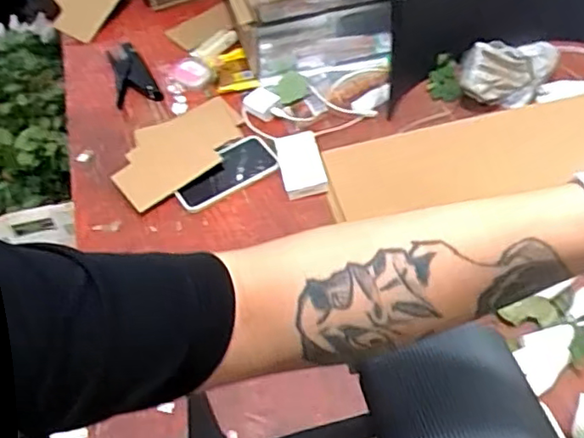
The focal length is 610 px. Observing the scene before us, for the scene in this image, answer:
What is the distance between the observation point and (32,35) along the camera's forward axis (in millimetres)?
2501

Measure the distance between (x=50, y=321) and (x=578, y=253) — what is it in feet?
0.789

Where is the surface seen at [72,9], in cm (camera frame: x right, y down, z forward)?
(-45.4, -43.3, 126.4)

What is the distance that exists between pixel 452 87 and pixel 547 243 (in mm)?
756

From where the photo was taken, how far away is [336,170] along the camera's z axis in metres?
0.951

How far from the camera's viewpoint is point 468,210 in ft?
1.015

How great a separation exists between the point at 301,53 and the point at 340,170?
0.757ft

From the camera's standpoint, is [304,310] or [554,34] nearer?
[304,310]

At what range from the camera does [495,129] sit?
3.040 feet

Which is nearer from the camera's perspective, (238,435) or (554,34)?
(238,435)

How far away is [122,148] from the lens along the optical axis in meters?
0.969

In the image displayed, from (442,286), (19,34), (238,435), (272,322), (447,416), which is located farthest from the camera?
(19,34)

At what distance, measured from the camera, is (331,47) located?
1.049 meters

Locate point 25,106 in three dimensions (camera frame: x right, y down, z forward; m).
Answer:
(-1.001, -0.422, 2.294)

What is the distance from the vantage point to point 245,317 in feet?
1.111

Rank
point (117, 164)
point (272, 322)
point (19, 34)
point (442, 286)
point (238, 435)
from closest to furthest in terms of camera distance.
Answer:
point (442, 286)
point (272, 322)
point (238, 435)
point (117, 164)
point (19, 34)

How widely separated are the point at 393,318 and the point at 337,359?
48 millimetres

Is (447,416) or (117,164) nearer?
(447,416)

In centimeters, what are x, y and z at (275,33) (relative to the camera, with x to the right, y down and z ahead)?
(-2.7, -30.5, 100.5)

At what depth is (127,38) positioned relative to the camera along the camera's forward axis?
1198 millimetres

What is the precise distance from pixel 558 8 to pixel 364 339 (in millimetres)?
874

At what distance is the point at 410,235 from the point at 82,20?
116.3cm

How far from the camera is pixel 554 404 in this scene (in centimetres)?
65.0
